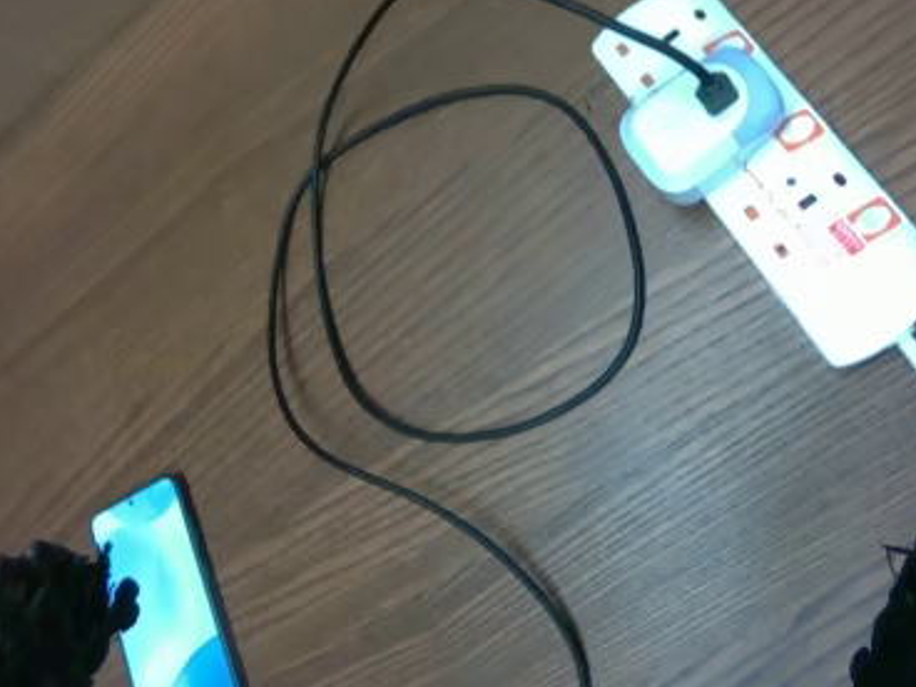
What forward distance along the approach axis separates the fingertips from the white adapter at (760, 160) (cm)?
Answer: 29.7
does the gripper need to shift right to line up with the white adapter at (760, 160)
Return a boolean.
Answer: True
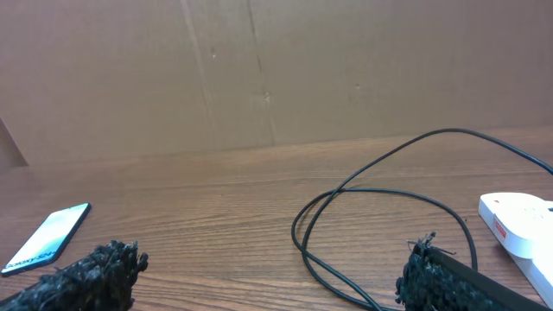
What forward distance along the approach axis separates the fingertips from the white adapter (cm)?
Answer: 15.9
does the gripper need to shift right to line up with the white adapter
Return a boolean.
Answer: True
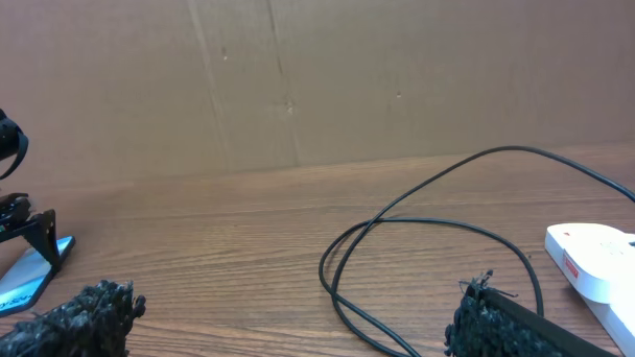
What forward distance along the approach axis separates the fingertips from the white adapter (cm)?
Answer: 16.1
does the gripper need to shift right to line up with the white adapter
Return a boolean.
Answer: True
